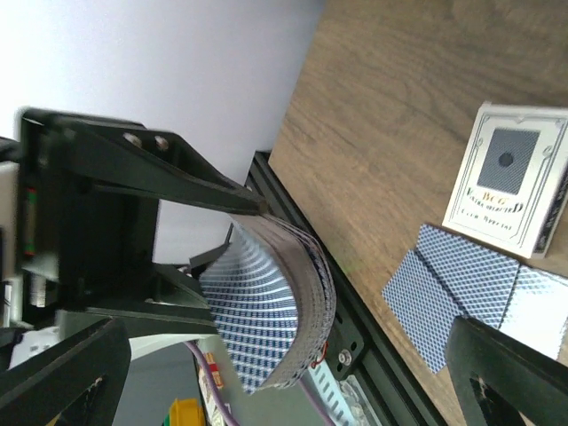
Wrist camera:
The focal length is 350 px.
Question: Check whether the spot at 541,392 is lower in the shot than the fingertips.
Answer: Yes.

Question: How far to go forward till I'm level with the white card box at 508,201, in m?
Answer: Approximately 0.133 m.

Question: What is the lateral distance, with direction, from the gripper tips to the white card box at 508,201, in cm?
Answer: 14.2 cm to the right, roughly.

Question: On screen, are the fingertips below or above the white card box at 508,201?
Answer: The fingertips appear below the white card box at 508,201 in the picture.

